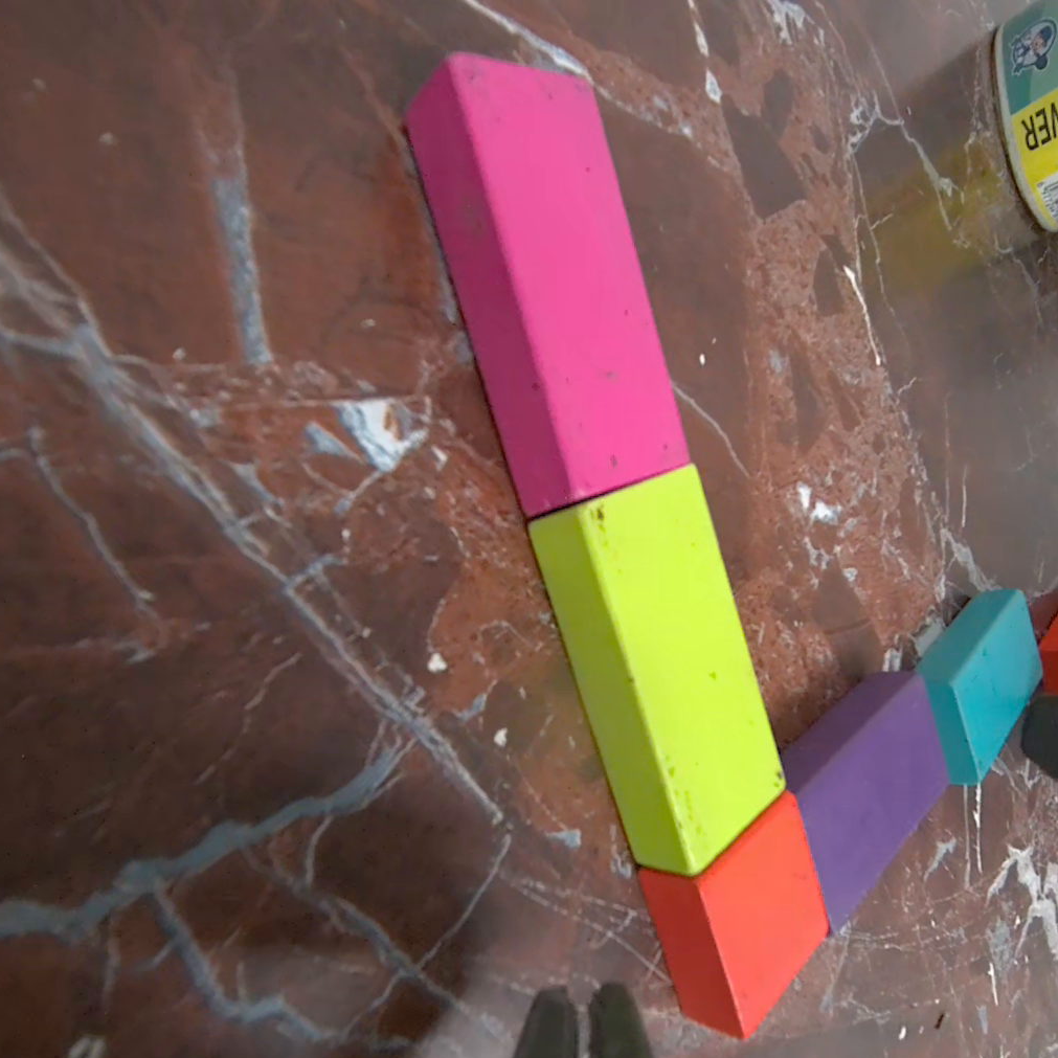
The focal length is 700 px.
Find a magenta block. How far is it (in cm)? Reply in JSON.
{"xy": [517, 172], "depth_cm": 10.2}
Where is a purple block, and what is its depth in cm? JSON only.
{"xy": [865, 765], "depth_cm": 15.2}
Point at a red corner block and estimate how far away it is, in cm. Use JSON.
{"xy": [740, 922], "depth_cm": 12.1}
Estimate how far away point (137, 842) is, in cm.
7.9
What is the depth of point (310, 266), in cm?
9.7
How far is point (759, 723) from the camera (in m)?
0.129
